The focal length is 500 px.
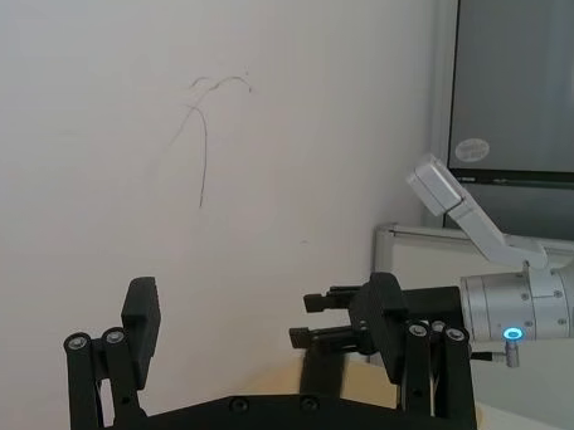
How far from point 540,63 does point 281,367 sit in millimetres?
715

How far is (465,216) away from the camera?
0.397 meters

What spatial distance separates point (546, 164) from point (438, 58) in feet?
0.931

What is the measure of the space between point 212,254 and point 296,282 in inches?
7.40

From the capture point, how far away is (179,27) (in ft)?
1.506

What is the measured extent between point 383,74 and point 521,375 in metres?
0.529

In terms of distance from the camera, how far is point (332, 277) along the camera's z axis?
0.786 m

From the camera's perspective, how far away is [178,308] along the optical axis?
523 millimetres

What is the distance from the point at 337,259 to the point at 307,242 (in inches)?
4.02

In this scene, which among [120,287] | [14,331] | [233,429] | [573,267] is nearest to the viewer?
[233,429]

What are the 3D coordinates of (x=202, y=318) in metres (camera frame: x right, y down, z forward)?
(-0.097, 0.119, 0.558)

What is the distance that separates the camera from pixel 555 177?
0.939m

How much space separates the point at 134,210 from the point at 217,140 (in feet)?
0.411

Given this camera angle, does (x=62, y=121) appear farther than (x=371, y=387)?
No

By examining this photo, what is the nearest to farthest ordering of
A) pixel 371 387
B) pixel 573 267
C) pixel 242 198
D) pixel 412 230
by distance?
1. pixel 573 267
2. pixel 242 198
3. pixel 371 387
4. pixel 412 230

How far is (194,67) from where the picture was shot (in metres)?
0.481

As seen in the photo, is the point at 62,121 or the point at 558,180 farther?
the point at 558,180

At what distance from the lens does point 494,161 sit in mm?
991

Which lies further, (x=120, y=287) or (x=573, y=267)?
(x=120, y=287)

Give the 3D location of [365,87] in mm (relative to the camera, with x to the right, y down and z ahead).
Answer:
(119, -195, 774)

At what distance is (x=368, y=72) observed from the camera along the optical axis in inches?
30.44

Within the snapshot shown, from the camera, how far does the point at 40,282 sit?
0.382 metres

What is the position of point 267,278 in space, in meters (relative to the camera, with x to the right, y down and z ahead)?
(-0.026, 0.083, 0.642)
